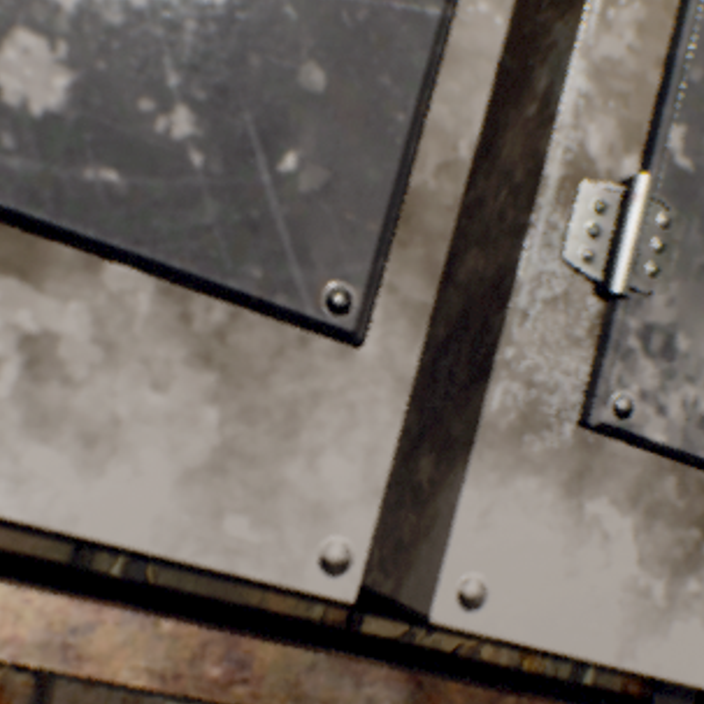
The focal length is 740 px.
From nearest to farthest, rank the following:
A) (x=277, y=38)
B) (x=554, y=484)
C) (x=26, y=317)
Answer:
(x=26, y=317) → (x=277, y=38) → (x=554, y=484)

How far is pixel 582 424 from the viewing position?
1.93 ft

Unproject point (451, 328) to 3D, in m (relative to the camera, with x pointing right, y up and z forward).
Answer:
(0.08, 0.02, 0.66)

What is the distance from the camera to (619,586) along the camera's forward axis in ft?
1.94

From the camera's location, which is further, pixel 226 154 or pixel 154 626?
pixel 226 154

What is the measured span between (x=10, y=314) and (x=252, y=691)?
29 cm

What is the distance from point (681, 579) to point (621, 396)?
0.55 ft

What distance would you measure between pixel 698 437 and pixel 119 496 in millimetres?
456

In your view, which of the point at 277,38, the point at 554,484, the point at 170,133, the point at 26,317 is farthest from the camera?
the point at 554,484

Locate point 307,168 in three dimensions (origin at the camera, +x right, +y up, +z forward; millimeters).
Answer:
(-32, 121, 519)

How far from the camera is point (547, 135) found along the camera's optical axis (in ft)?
2.04

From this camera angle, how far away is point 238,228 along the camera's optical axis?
19.5 inches

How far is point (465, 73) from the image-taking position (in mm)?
590

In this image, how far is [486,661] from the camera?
2.90 feet

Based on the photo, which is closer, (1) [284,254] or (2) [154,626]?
(2) [154,626]

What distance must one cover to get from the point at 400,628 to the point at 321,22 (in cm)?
64

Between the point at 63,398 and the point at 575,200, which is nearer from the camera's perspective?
the point at 63,398

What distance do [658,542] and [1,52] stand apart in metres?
0.59

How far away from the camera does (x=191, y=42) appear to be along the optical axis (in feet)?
1.64

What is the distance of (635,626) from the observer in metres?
0.59

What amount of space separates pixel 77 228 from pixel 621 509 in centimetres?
46

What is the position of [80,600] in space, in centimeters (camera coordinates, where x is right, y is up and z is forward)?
(-17, -16, 45)

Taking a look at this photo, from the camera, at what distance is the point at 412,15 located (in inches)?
22.1
